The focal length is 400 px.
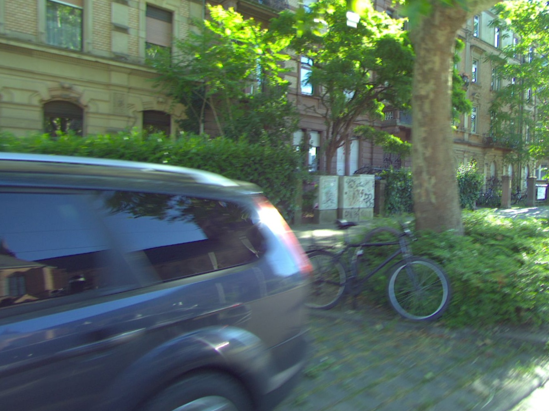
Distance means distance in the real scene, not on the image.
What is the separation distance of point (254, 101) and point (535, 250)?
28.9 feet

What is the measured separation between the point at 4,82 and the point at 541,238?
559 inches

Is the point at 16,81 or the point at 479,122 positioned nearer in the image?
the point at 16,81

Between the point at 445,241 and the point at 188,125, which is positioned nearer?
the point at 445,241

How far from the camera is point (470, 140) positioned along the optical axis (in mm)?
29110

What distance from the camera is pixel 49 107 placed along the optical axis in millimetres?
13488

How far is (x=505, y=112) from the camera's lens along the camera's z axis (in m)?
28.8

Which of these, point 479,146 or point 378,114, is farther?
point 479,146

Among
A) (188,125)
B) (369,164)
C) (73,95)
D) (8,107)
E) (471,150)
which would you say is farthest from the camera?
(471,150)

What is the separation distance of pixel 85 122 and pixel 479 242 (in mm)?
12829

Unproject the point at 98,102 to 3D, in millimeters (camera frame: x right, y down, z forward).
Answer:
(-5965, -3393, 14083)

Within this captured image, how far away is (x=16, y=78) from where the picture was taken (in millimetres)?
12619

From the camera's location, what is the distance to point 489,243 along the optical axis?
5104 millimetres

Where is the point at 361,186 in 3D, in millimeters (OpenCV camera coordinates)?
(2844, -586, 12946)

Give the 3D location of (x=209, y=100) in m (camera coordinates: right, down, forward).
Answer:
(-2.58, -4.05, 16.27)

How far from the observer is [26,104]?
12841 millimetres

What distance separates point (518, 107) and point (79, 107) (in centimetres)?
3148

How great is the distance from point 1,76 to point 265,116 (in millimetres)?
7982

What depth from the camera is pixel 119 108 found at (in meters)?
14.4

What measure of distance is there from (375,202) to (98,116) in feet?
32.8

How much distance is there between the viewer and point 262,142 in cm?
1131

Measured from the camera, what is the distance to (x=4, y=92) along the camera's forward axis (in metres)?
12.5

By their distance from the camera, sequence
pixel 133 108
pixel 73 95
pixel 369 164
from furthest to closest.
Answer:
pixel 369 164 > pixel 133 108 > pixel 73 95
